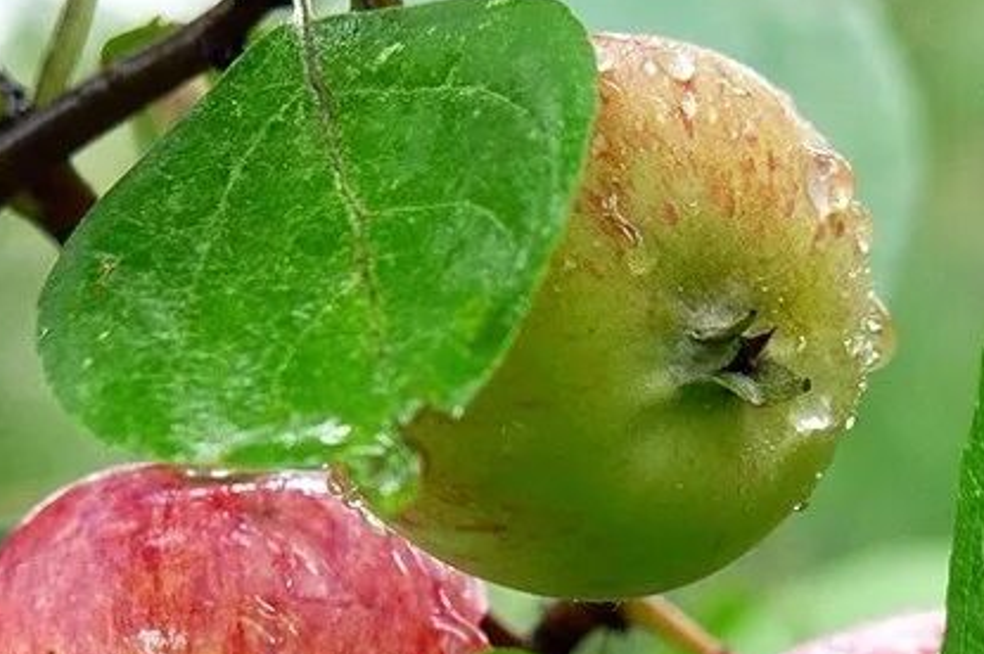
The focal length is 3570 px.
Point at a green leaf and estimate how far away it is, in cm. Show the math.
Pixel: (326, 238)
Edges: (84, 422), (586, 43)
Size in the image = √((586 − 84)² + (422 − 43)²) = 629 px
Actual size ≈ 6.6 cm
Distance = focal length × actual size / size in the image = 3570 × 6.6 / 629 = 37.5 cm
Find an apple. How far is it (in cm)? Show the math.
Pixel: (665, 347)
Edges: (541, 593), (788, 100)
Size in the image = √((788 − 541)² + (593 − 100)²) = 551 px
Actual size ≈ 6.3 cm
Distance = focal length × actual size / size in the image = 3570 × 6.3 / 551 = 40.8 cm
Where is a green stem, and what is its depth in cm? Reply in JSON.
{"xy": [77, 8], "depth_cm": 45.0}
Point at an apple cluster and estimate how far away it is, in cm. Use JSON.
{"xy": [330, 624], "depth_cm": 42.4}
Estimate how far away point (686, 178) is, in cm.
40.4
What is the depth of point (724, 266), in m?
0.407
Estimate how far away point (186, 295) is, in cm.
37.7
